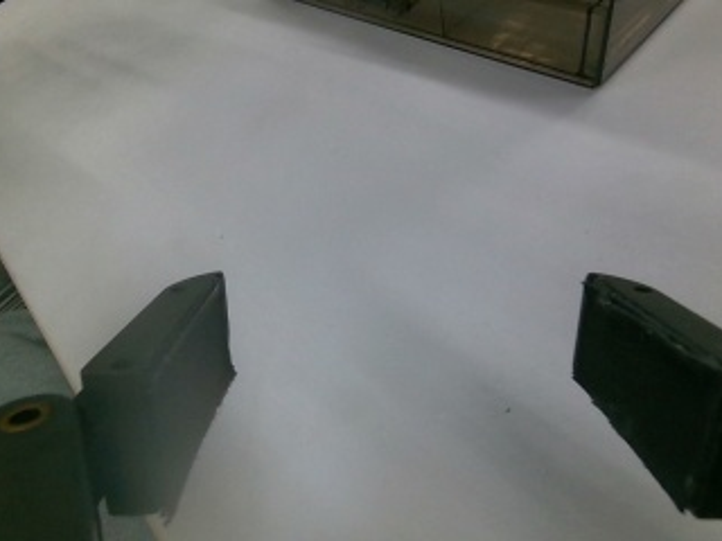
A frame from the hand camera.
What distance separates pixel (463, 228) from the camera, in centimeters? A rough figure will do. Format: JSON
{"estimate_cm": 18}
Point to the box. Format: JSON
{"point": [511, 28]}
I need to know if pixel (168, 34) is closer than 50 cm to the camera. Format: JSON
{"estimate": true}
